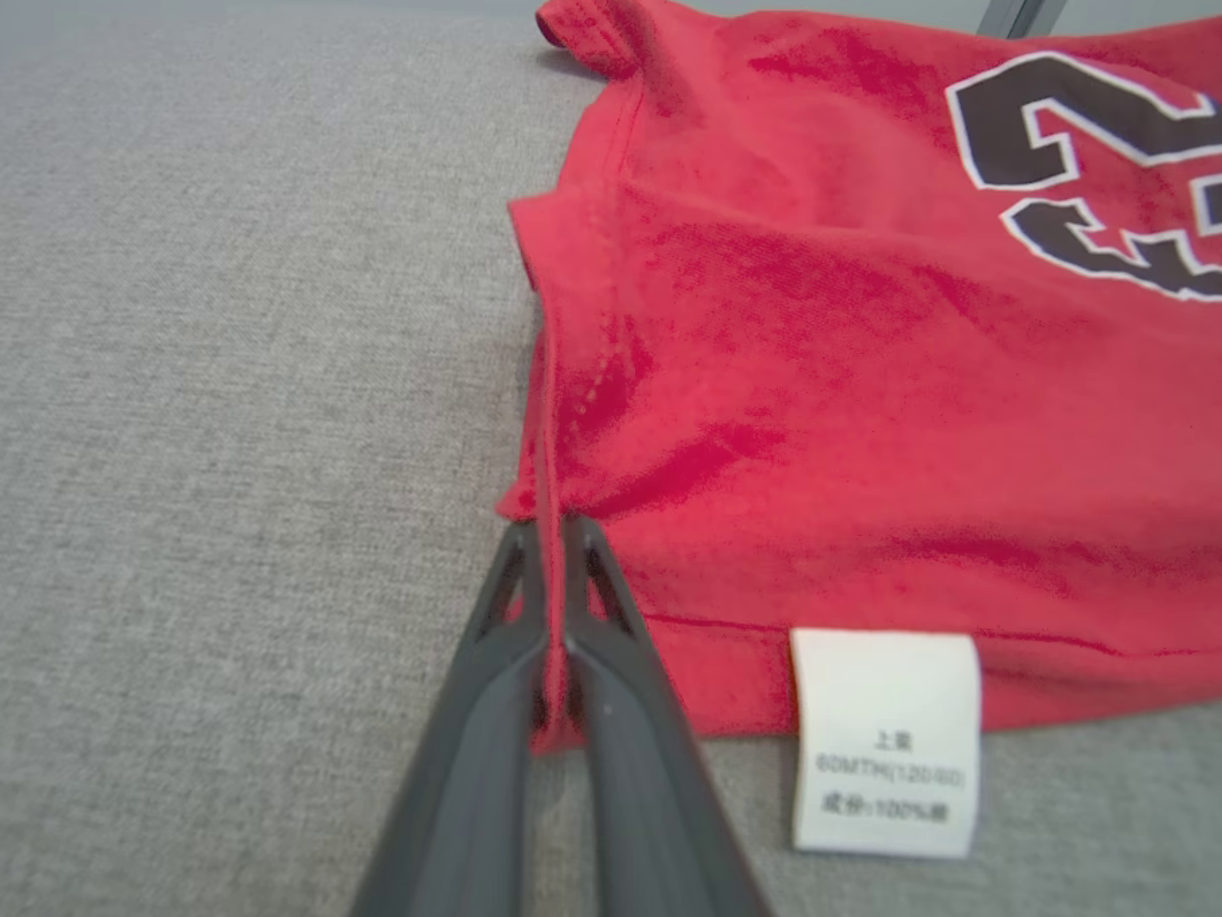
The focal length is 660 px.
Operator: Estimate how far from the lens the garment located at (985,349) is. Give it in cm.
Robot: 13.5 centimeters
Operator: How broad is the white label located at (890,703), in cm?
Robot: 2.5 centimeters
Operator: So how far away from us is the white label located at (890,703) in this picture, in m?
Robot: 0.091 meters
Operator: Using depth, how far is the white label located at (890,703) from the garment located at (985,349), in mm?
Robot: 85 millimeters
